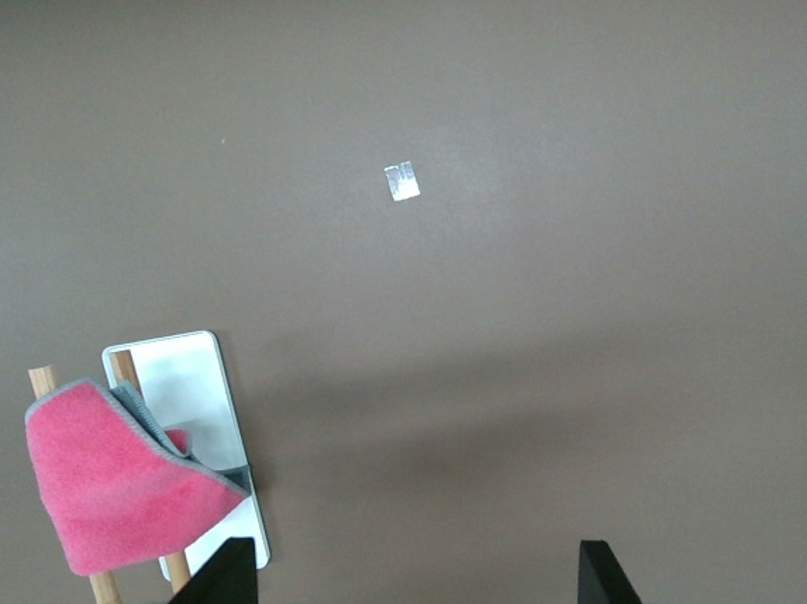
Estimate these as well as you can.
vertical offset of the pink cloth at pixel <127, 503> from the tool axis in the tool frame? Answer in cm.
7.6 centimeters down
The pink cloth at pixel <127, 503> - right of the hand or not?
Nope
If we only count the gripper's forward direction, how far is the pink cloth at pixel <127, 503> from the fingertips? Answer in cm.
23.0 centimeters
